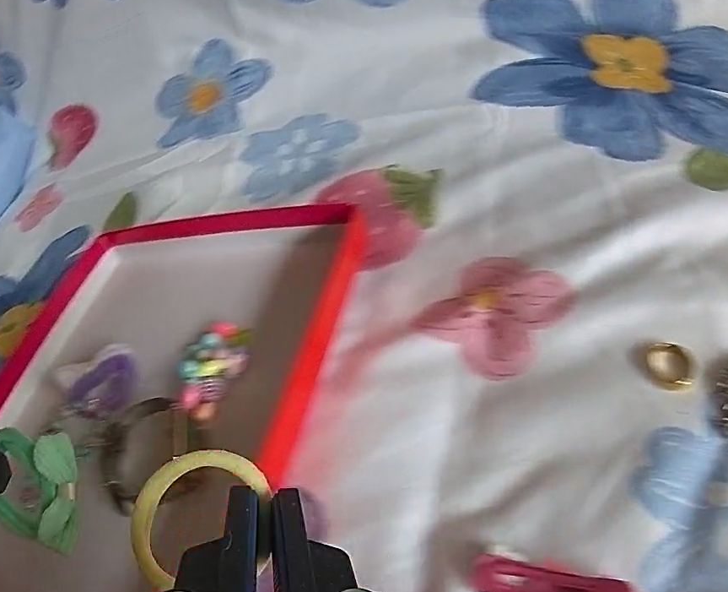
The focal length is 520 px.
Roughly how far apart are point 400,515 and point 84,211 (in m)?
0.497

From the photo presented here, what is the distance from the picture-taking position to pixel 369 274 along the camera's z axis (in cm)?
31.7

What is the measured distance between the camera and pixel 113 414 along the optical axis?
26.1cm

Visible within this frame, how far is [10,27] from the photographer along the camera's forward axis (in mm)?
531

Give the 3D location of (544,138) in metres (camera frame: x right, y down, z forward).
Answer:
(0.136, -0.116, 0.356)

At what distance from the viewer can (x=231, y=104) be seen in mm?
506

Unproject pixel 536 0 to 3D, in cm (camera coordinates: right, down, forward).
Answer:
(17.5, -28.0, 41.9)

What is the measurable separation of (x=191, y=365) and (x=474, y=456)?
0.477ft

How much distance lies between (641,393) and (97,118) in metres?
0.662

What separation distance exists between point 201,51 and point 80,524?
0.499 meters

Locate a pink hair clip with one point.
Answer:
(550,586)

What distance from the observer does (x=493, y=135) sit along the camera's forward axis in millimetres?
374

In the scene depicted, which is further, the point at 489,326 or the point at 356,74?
the point at 356,74

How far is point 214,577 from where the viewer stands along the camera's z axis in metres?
0.081

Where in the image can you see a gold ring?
(668,366)

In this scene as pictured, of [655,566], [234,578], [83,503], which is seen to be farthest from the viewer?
[83,503]

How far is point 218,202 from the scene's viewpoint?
0.450m

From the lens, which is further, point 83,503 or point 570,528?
point 83,503

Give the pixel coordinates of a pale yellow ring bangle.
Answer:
[161,506]

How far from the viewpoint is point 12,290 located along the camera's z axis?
457 millimetres
